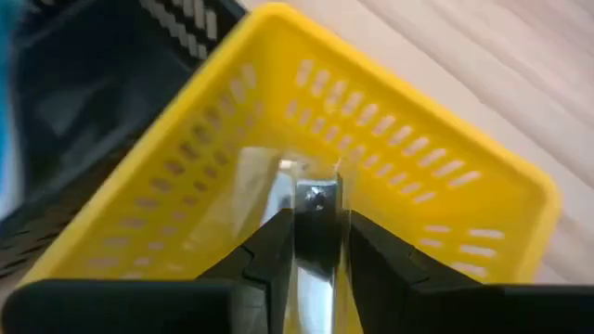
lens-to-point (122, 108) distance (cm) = 14.2
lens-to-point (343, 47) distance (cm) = 9.6
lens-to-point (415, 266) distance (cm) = 6.4
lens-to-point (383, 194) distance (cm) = 12.9
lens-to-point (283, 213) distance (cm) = 10.0
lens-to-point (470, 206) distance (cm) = 10.8
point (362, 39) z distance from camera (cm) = 16.5
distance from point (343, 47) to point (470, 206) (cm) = 7.2
